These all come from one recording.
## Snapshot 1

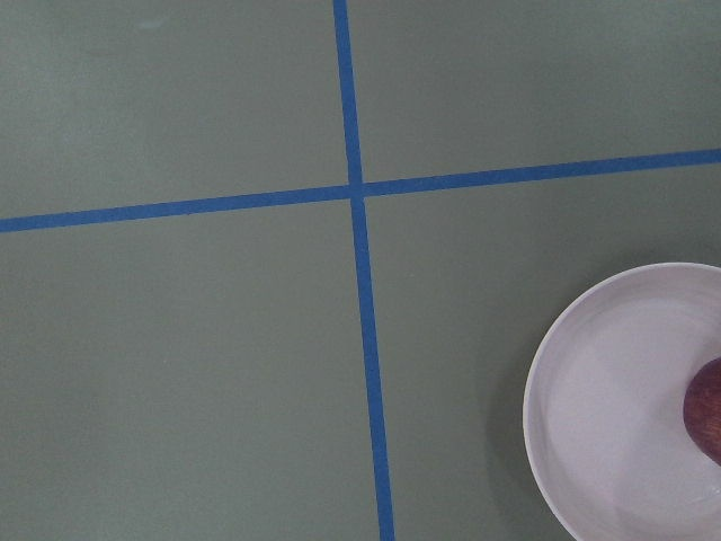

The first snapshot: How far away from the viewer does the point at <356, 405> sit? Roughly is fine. I'd estimate 0.37 metres.
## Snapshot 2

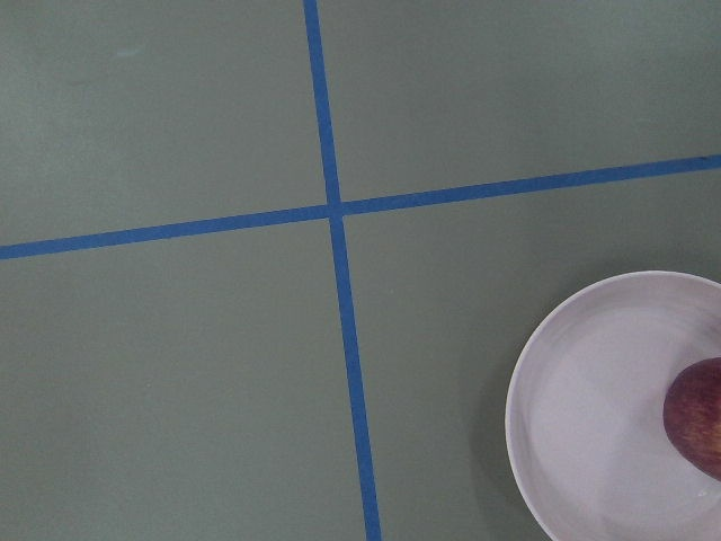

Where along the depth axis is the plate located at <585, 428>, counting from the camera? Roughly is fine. 0.36 metres or so.
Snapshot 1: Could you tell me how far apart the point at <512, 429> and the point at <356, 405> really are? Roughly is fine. Looks like 0.11 metres.
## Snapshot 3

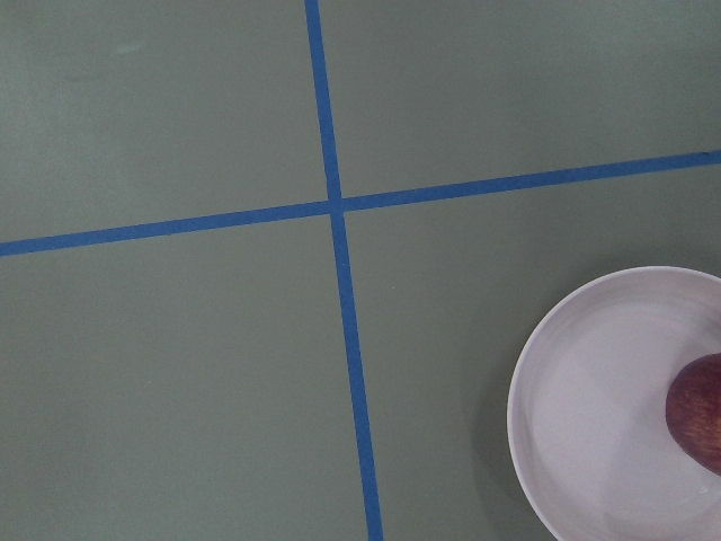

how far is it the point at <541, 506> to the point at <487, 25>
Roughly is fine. Approximately 0.34 metres.
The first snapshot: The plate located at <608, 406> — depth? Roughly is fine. Somewhere near 0.35 metres.
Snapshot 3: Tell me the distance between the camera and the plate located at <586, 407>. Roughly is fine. It's roughly 0.36 metres from the lens.
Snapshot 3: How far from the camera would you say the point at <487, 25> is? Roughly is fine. That's 0.39 metres.
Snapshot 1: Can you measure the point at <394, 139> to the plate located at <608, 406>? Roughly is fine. ~0.24 metres
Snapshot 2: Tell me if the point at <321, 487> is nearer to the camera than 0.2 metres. No
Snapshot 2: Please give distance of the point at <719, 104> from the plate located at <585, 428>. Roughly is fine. ~0.26 metres
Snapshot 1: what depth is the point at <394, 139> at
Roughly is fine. Maybe 0.38 metres.
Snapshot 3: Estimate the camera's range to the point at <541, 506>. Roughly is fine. Roughly 0.33 metres.
